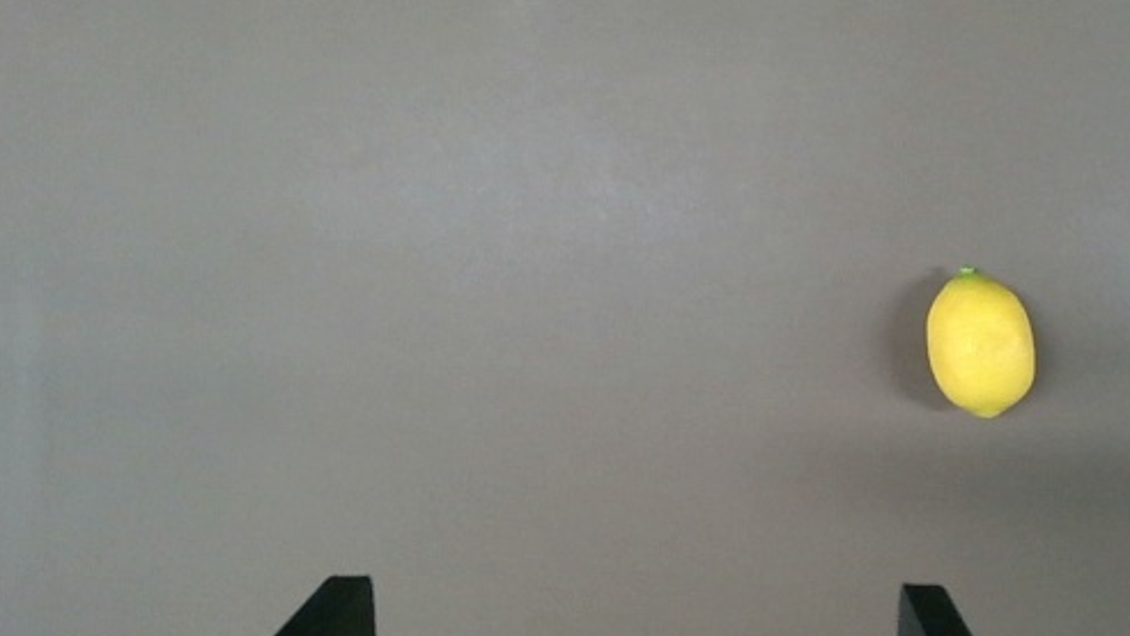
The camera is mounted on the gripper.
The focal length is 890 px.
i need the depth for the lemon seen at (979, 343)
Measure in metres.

Approximately 0.529 metres.

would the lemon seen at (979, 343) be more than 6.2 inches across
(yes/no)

No.

